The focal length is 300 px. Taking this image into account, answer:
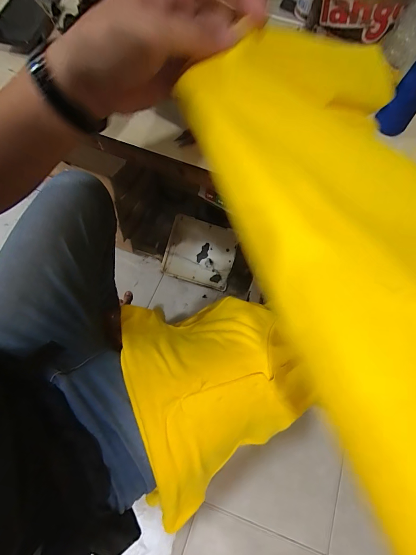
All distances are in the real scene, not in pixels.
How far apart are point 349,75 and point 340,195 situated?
0.142 meters

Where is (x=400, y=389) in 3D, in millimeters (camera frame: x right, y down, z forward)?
(130, 75, 200)

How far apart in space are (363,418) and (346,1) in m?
0.571

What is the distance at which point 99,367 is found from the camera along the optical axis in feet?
1.536

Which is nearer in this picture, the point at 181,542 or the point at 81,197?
the point at 81,197

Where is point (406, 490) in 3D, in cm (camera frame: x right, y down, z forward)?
(12.9, 13.8, 19.3)

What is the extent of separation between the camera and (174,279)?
112.7 centimetres

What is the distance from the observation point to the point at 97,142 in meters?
0.481

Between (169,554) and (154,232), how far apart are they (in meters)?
1.008

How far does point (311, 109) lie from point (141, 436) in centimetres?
44.6

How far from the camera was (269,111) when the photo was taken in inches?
8.98

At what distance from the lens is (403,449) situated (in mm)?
198

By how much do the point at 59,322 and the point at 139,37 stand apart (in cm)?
42.2

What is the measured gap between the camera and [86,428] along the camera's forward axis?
0.402 meters

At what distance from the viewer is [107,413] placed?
0.426 metres

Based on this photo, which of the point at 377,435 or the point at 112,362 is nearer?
the point at 377,435

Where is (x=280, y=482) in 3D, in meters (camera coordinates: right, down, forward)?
(0.220, 0.620, 0.897)

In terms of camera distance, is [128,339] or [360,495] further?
[360,495]

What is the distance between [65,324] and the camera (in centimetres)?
49.4

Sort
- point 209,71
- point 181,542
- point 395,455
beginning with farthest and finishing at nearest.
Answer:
point 181,542
point 209,71
point 395,455

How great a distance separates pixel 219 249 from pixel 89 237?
1.923ft

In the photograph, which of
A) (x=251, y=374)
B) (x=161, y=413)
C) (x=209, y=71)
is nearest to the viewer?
(x=209, y=71)

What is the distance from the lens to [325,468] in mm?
897
